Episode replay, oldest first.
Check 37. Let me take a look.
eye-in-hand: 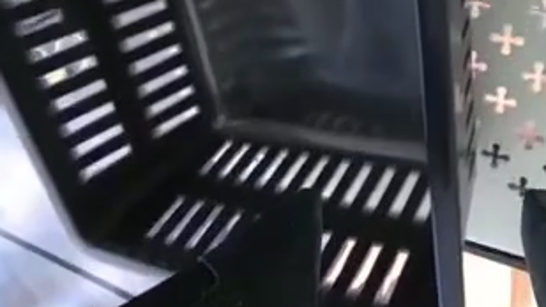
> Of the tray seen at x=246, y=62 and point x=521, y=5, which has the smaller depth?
Point x=521, y=5, I think.
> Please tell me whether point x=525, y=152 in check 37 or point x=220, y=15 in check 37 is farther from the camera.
point x=220, y=15 in check 37
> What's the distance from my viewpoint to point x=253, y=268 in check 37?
Somewhere near 76 mm.
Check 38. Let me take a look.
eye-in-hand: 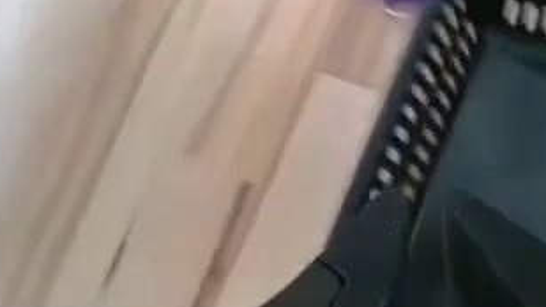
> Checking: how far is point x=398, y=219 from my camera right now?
That's 88 mm.
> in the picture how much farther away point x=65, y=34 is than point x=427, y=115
I'd say 88 mm.
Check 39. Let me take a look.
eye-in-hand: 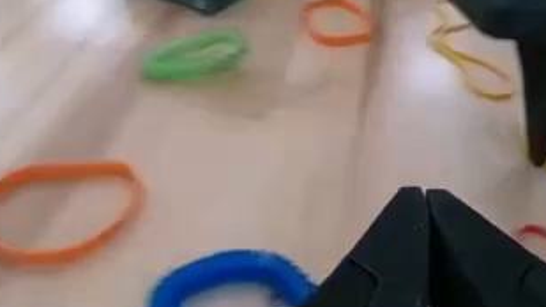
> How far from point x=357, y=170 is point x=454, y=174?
Close to 50 mm.
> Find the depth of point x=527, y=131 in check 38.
Depth: 198 mm.
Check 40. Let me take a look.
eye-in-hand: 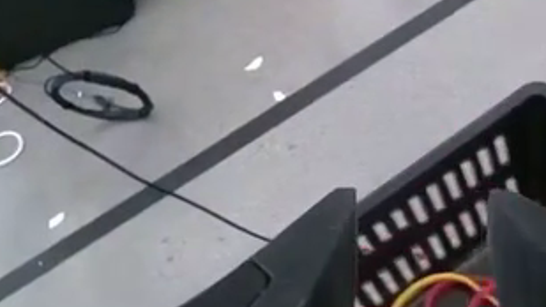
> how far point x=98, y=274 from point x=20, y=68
Roughly 989 mm.
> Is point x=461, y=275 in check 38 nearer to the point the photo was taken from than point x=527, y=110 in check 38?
Yes.
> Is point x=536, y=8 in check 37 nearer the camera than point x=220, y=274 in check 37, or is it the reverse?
Point x=220, y=274 in check 37.
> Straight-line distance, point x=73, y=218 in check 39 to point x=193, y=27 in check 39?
Roughly 170 mm in a straight line.
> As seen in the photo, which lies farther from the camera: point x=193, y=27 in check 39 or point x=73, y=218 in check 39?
My answer is point x=193, y=27 in check 39.
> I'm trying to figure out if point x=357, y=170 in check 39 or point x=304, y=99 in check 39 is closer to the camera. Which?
Point x=357, y=170 in check 39 sits closer.
